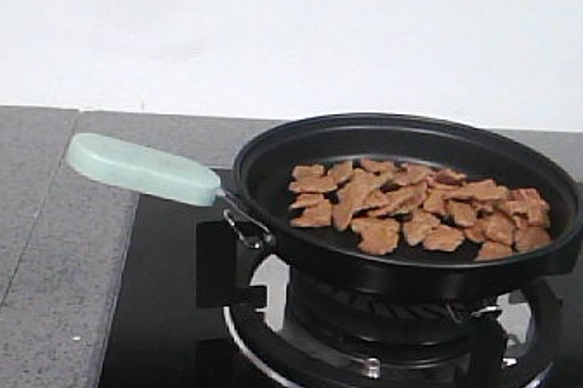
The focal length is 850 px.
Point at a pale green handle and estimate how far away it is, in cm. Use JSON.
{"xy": [120, 163], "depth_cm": 34.4}
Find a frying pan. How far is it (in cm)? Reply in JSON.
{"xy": [413, 272], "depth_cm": 34.4}
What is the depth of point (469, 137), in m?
0.47
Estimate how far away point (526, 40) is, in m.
0.66
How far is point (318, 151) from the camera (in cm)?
47.0
